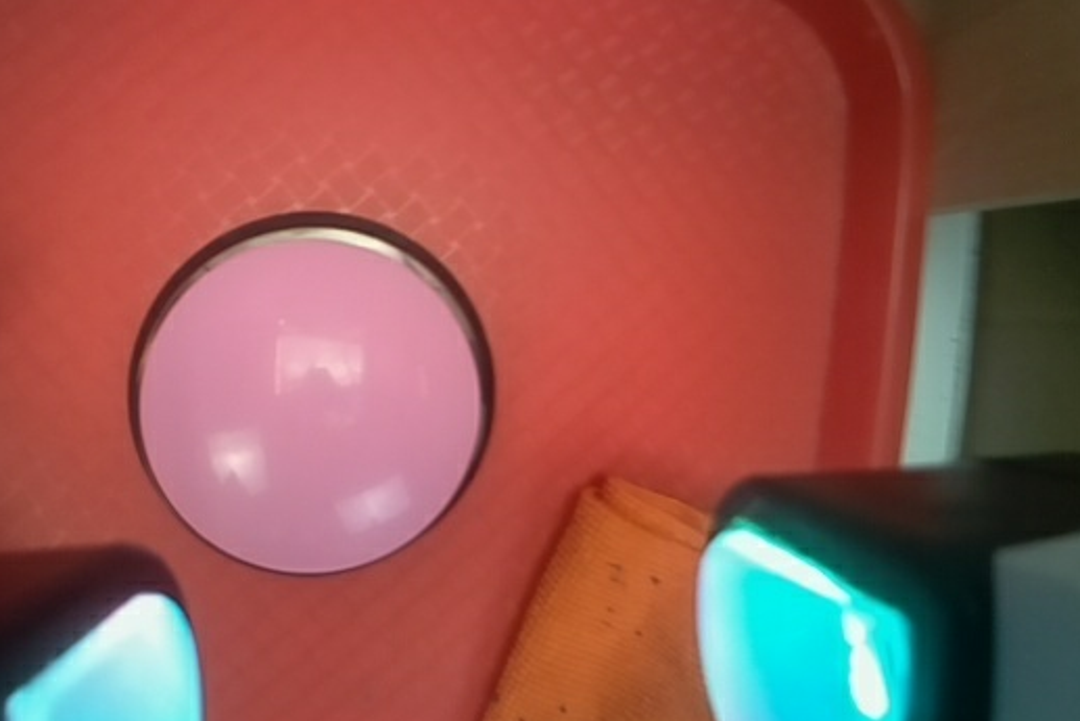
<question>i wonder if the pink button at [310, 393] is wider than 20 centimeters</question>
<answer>nope</answer>
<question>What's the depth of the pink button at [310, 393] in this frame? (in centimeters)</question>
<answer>Looks like 14.7 centimeters.</answer>
